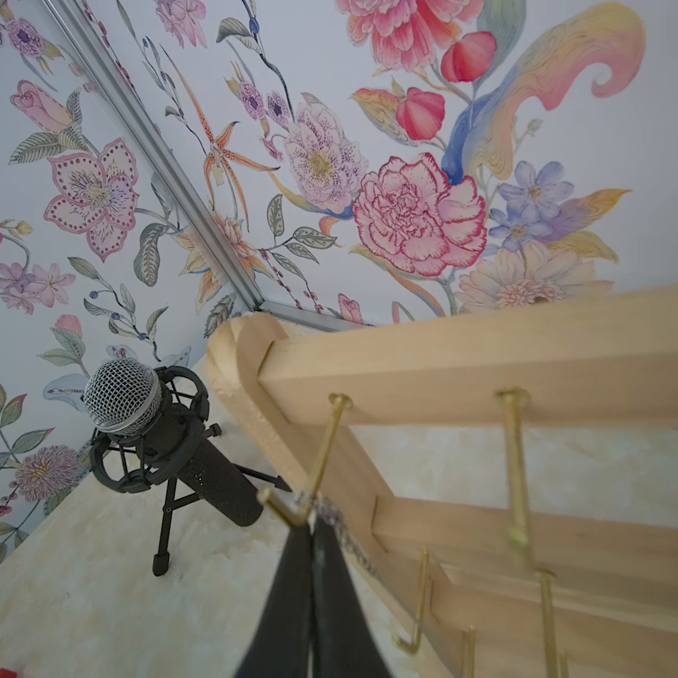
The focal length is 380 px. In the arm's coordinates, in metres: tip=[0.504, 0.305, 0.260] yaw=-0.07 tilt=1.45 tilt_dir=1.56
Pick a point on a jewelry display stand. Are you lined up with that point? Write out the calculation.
Jewelry display stand: pixel (485, 376)
Going straight down, the gripper lands: below the picture
Gap right in the picture ≈ 0.051 m
Gap up in the picture ≈ 0.009 m
Picture right, in the arm's axes = (cos(yaw), sin(yaw)) = (cos(-0.07), sin(-0.07)) = (0.998, -0.070)
Picture up, in the arm's axes = (-sin(yaw), cos(yaw)) = (0.070, 0.998)
Move = gap right × picture right + gap up × picture up = 0.051 × (0.998, -0.070) + 0.009 × (0.070, 0.998) = (0.052, 0.005) m
Target = tip + move = (0.504, 0.305) + (0.052, 0.005) = (0.556, 0.310) m
Length of the move = √(0.052² + 0.005²) = 0.052 m
Lined up (within 0.02 m)? 0.052 ≥ 0.02, so no
